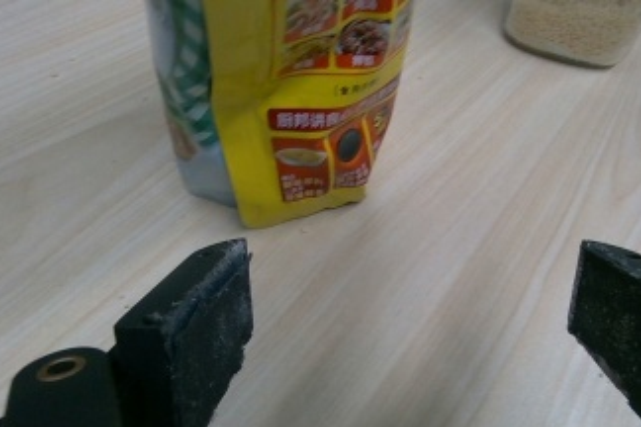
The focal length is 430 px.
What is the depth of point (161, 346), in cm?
6.2
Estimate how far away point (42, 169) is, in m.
0.160
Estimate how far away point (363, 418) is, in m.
0.123
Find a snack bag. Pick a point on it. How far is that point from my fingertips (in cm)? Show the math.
Where the fingertips would meet: pixel (413, 262), depth ≈ 11.2 cm
Snack bag: pixel (293, 93), depth ≈ 11.5 cm
Ahead = object depth − fingertip depth = 11.5 − 11.2 = 0.3 cm
Right of the fingertips ≈ -3.2 cm
Down from the fingertips ≈ -4.5 cm
Total distance = √(ahead² + right² + down²) = √(0.3² + (-3.2)² + (-4.5)²) = 5.5 cm
